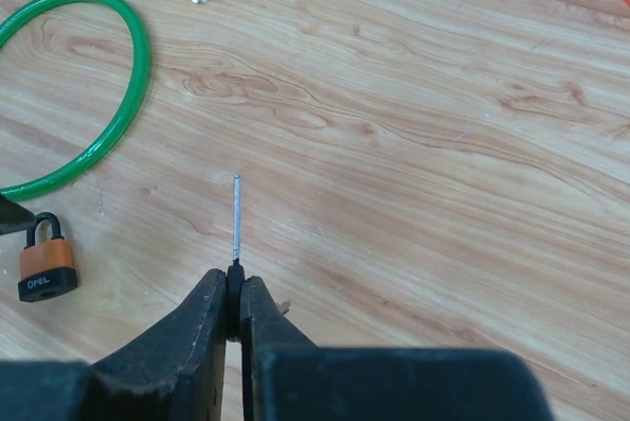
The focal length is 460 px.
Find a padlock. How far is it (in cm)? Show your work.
Pixel: (50, 280)
Edges: (21, 261), (71, 250)
Apparent size = √((71 − 21)² + (261 − 250)²) = 51 px
Real size ≈ 4.3 cm
Depth = focal length × real size / apparent size = 460 × 4.3 / 51 = 38.8 cm
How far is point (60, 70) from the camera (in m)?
0.422
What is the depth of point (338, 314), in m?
0.322
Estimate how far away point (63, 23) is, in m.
0.432
